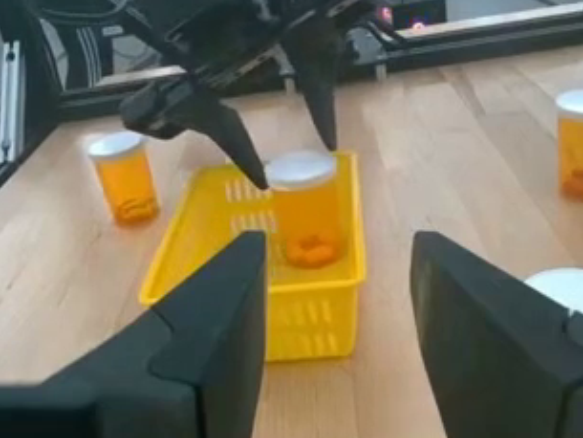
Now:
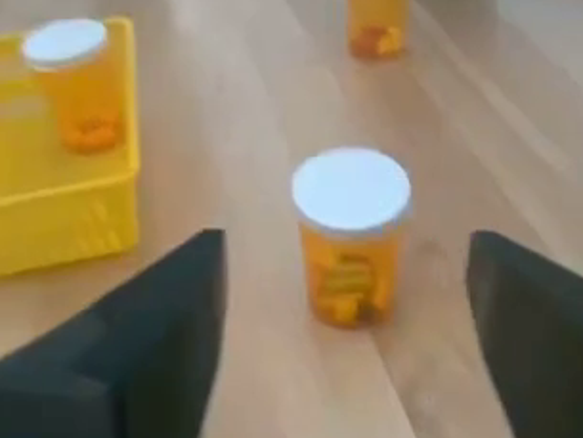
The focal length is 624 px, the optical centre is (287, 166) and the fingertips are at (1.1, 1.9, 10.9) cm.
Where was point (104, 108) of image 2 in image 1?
[325, 228]
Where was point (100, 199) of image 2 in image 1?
[327, 301]
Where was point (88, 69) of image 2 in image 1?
[318, 191]
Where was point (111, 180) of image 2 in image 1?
[340, 283]
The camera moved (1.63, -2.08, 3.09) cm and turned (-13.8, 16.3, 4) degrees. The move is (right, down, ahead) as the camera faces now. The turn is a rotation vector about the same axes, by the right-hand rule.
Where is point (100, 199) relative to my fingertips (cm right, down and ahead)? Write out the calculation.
Match in image 1: (327, 301)
Lens distortion: small
Without the rotation = (327, 301) rotated by (13.8, -16.3, -4) degrees = (152, 152)
Shift in x = 152 - 100 = 52 px
Pixels from centre = 152 - 287 = -135 px
Depth = (focal length * move right - pixels from centre * move ahead) / shift = (624 * 1.63 - (-135) * 3.09) / 52 = (1017.12 - (-417.15)) / 52 = 1434.27 / 52 = 27.6 cm
Right of the camera = (x - centre x) * depth / focal length = (100 - 287) * 27.6 / 624 = -8.3 cm
Down from the camera = (y - centre y) * depth / focal length = (199 - 166) * 27.6 / 624 = 1.5 cm
From the fingertips = (right, down, depth) - fingertips = (-8.3, 1.5, 27.6) - (1.1, 1.9, 10.9) = (-9.4, -0.4, 16.7) cm
Between the fingers? no
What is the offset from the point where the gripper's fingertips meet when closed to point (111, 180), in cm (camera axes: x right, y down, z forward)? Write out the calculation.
Match in image 1: (340, 283)
Lens distortion: small
Without the rotation = (340, 283) rotated by (13.8, -16.3, -4) degrees = (163, 133)
Shift in x = 163 - 111 = 52 px
Pixels from centre = 163 - 287 = -124 px
Depth = (focal length * move right - pixels from centre * move ahead) / shift = (624 * 1.63 - (-124) * 3.09) / 52 = (1017.12 - (-383.16)) / 52 = 1400.28 / 52 = 26.9 cm
Right of the camera = (x - centre x) * depth / focal length = (111 - 287) * 26.9 / 624 = -7.6 cm
Down from the camera = (y - centre y) * depth / focal length = (180 - 166) * 26.9 / 624 = 0.6 cm
From the fingertips = (right, down, depth) - fingertips = (-7.6, 0.6, 26.9) - (1.1, 1.9, 10.9) = (-8.7, -1.3, 16.0) cm
Between the fingers? no
